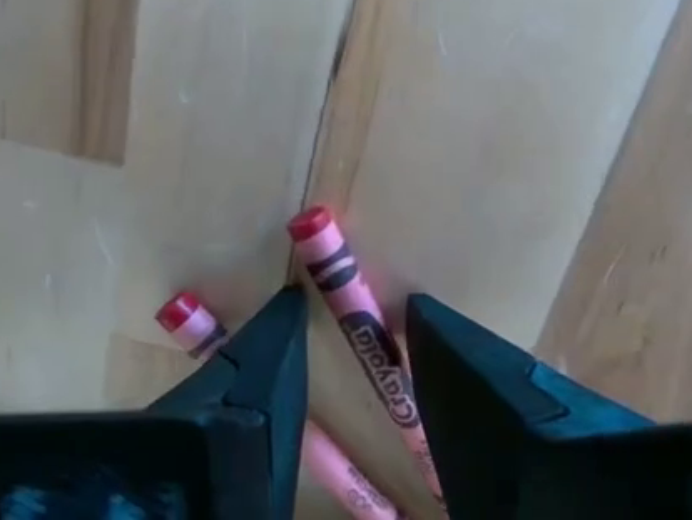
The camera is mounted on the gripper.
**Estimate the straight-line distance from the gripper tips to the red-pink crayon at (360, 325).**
1.3 cm, roughly.

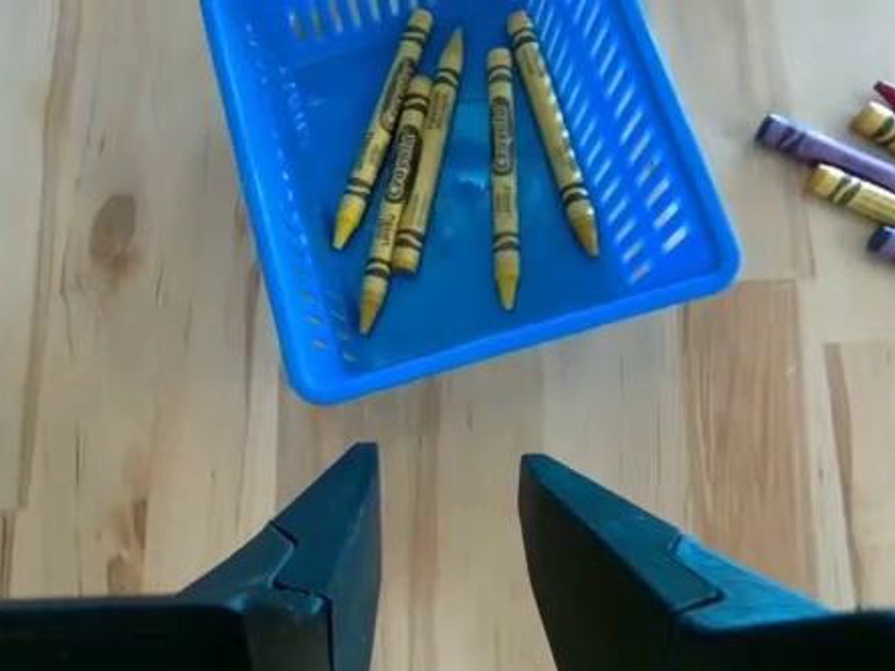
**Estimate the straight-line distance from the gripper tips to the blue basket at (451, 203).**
13.7 cm, roughly.

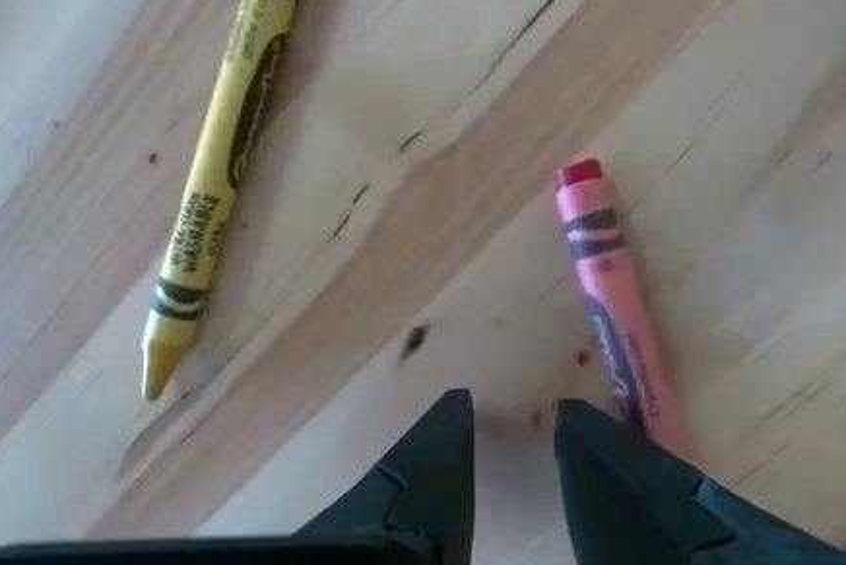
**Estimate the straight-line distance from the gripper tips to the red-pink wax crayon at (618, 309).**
2.4 cm, roughly.

